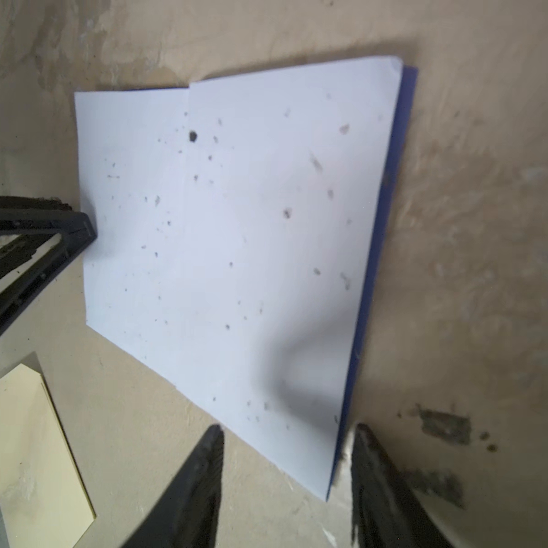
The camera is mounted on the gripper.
(1) Is it a move to the right to line the TCP up with the paper at column 23, row 466?
[A] Yes
[B] No
Solution: [B] No
(2) In gripper-forward terms, how far away is the paper at column 23, row 466 from the tips?
[A] 21.3 cm
[B] 11.7 cm
Solution: [B] 11.7 cm
(3) To center the gripper's aim on the paper at column 23, row 466, which vertical direction in the camera picture?
[A] down
[B] up
Solution: [A] down
